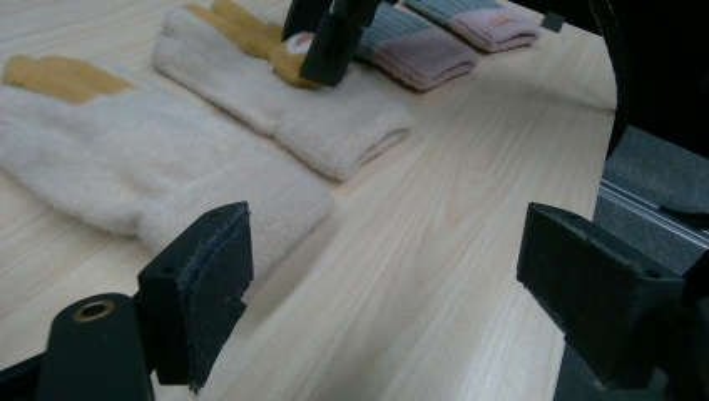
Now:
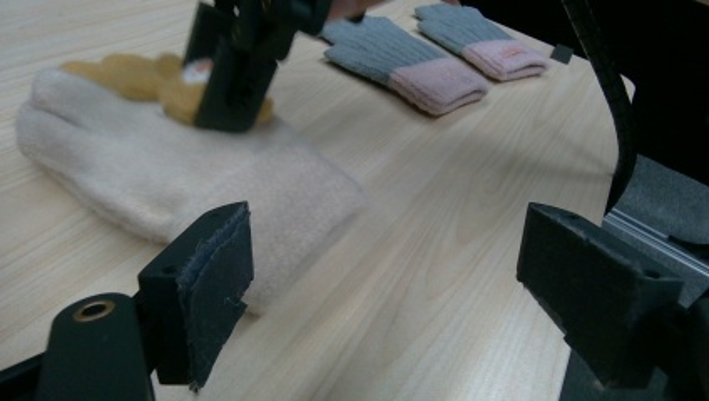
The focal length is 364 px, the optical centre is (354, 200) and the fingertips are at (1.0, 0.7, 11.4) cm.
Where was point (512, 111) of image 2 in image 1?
[503, 82]
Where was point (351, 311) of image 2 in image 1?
[336, 301]
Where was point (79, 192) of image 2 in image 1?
[34, 187]
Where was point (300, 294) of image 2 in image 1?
[280, 285]
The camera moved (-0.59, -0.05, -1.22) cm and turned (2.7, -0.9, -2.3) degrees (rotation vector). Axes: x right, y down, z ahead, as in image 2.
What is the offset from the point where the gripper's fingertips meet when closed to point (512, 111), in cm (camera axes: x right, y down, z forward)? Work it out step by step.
Same point in image 1: (503, 82)
Lens distortion: small
With the camera's turn undone = (503, 82) rotated by (-2.7, 0.9, 2.3) degrees = (512, 106)
Disparity in y = 106 − 111 = -5 px, too small to triangulate
Estimated depth ≈ 31.1 cm
Right of the camera = (x − centre x) × depth / focal length = (512 − 354) × 31.1 / 364 = 13.5 cm
Down from the camera = (y − centre y) × depth / focal length = (111 − 200) × 31.1 / 364 = -7.6 cm
Offset = (right, down, depth) − fingertips = (13.5, -7.6, 31.1) − (1.0, 0.7, 11.4) = (12.5, -8.3, 19.7) cm
Is that point where the fingertips would close? no
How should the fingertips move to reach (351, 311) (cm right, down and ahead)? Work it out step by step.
Same point in image 1: (336, 301)
Lens distortion: small
With the camera's turn undone = (336, 301) rotated by (-2.7, 0.9, 2.3) degrees = (337, 319)
Disparity in x = 337 − 351 = -14 px
Pixels from centre = 337 − 354 = -17 px
Depth = (focal length × move right − pixels from centre × move ahead) / disparity = (364 × (-0.59) − (-17) × (-1.22)) / (-14) = (-214.76 − 20.74) / (-14) = -235.5 / (-14) = 16.8 cm
Right of the camera = (x − centre x) × depth / focal length = (351 − 354) × 16.8 / 364 = -0.1 cm
Down from the camera = (y − centre y) × depth / focal length = (311 − 200) × 16.8 / 364 = 5.1 cm
Offset = (right, down, depth) − fingertips = (-0.1, 5.1, 16.8) − (1.0, 0.7, 11.4) = (-1.1, 4.4, 5.4) cm
Is that point where the fingertips would close? no
